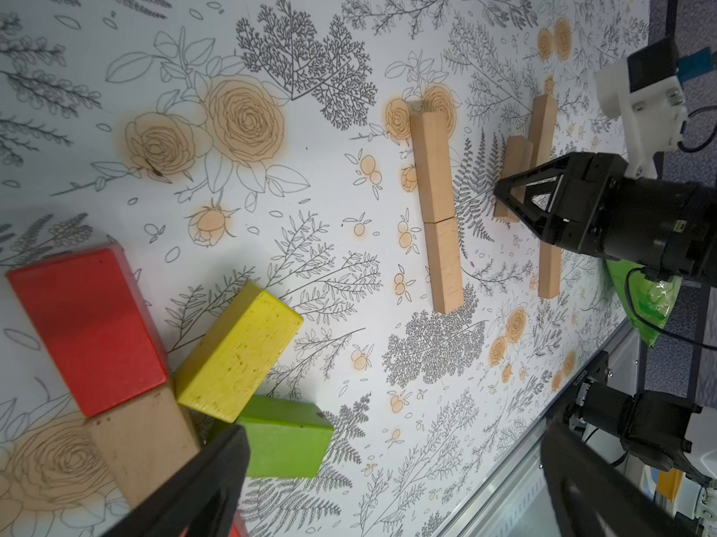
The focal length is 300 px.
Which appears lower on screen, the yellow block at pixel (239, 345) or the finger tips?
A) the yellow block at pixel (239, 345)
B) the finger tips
B)
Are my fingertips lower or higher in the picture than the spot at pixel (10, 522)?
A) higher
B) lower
A)
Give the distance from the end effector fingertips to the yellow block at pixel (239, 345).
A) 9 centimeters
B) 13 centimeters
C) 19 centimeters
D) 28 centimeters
A)
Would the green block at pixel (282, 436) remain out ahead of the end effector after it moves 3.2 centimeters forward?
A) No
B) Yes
B)
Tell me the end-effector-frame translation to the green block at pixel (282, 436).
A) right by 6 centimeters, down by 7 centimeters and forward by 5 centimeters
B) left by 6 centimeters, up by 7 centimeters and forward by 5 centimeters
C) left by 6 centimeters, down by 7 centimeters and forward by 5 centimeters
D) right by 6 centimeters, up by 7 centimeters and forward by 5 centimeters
C)
